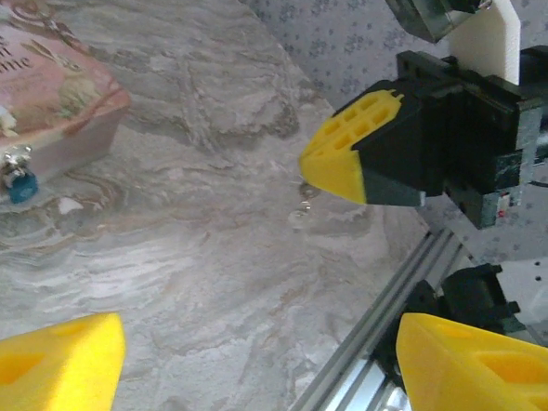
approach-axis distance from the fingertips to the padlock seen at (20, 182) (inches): 8.2
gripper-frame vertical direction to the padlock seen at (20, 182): down
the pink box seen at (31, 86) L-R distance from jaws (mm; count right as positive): -195
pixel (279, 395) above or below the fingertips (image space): below
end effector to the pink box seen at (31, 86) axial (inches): 9.7
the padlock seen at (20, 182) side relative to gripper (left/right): left
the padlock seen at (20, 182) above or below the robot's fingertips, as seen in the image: above
